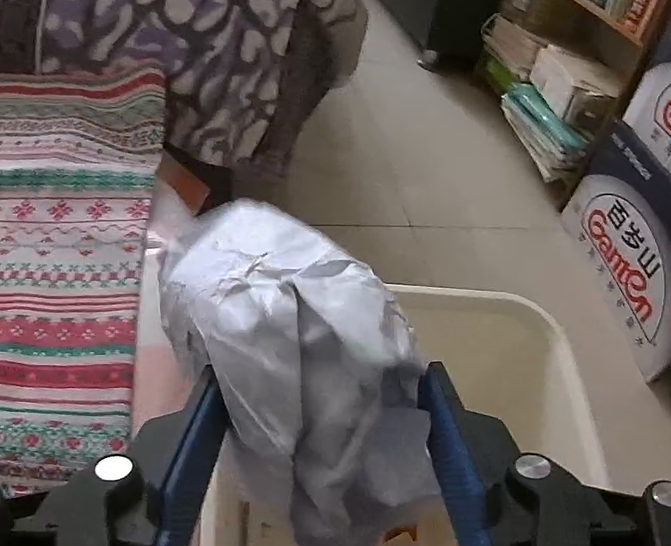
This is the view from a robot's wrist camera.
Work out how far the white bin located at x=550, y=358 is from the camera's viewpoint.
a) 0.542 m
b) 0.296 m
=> b
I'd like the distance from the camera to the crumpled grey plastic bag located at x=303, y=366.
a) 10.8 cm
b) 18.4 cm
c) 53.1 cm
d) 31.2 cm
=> a
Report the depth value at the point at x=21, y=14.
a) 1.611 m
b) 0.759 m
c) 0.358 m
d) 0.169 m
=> c
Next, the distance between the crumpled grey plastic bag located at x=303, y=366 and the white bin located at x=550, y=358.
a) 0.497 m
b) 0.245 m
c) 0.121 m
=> b
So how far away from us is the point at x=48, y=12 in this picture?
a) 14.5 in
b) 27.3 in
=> a
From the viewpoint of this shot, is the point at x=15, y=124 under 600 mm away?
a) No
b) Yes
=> b
